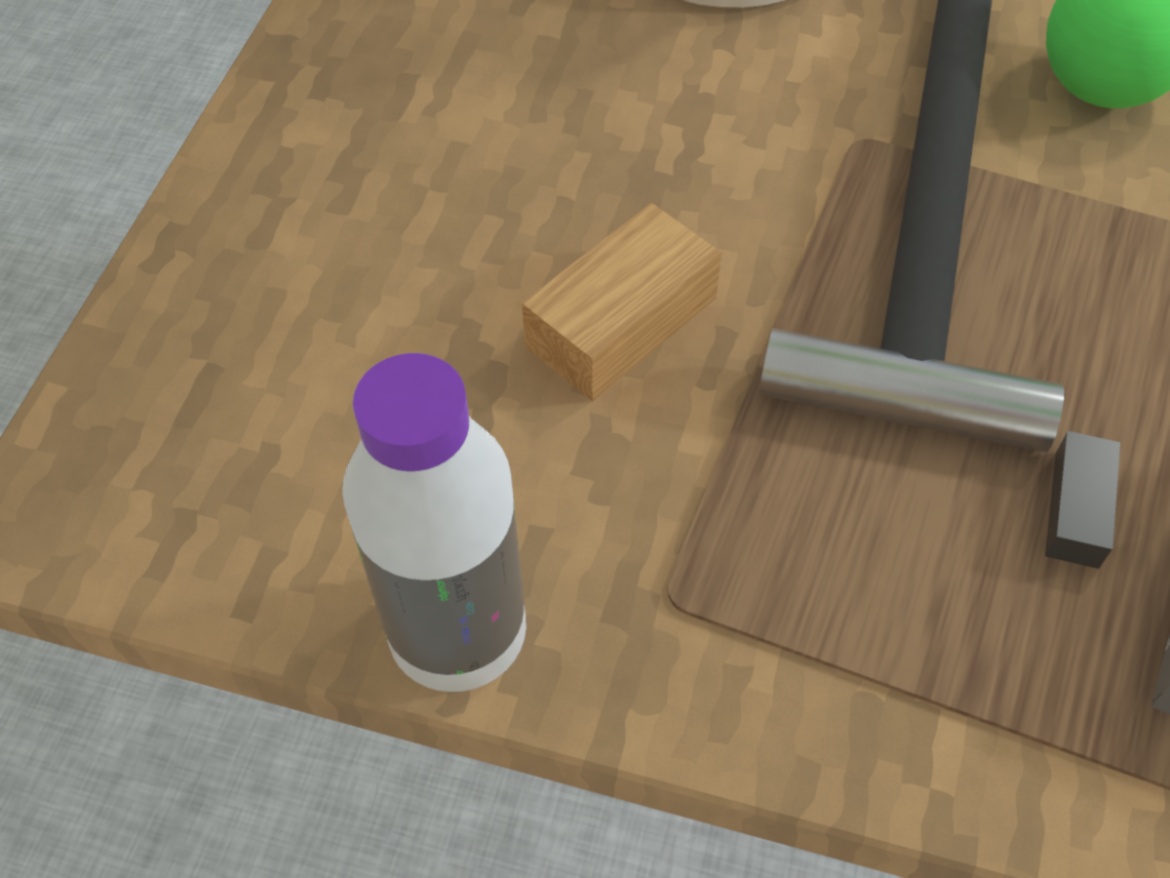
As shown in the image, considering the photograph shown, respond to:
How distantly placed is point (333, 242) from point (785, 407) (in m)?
0.207

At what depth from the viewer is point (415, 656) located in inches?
17.27

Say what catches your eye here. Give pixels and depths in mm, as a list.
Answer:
- bottle (435, 525): 370 mm

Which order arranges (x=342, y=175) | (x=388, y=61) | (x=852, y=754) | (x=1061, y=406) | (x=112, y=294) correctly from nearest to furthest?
(x=852, y=754), (x=1061, y=406), (x=112, y=294), (x=342, y=175), (x=388, y=61)

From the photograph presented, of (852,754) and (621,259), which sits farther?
(621,259)

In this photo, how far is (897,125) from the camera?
1.995 feet

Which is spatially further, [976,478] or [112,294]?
[112,294]

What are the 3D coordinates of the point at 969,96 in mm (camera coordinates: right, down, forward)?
(169, -150, 580)

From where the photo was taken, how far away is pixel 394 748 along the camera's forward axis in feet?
4.196

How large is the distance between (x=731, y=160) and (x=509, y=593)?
262 millimetres

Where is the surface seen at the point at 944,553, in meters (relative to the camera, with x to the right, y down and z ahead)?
(0.131, 0.042, 0.484)

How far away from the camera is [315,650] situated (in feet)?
1.536

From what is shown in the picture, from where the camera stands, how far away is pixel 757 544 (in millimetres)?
486

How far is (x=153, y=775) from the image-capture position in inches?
49.86

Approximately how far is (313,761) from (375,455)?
989 millimetres

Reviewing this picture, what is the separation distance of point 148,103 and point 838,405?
149.7 centimetres

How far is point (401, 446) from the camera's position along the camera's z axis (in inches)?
13.59

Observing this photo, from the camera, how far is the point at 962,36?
59.9 cm
